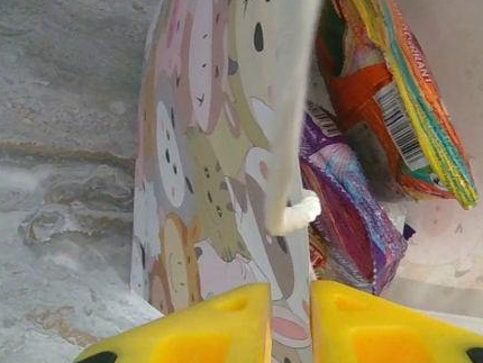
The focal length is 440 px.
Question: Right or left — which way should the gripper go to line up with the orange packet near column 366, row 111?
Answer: right

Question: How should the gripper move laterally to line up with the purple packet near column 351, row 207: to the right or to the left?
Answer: right

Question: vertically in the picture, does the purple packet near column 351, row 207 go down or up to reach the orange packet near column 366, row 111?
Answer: up

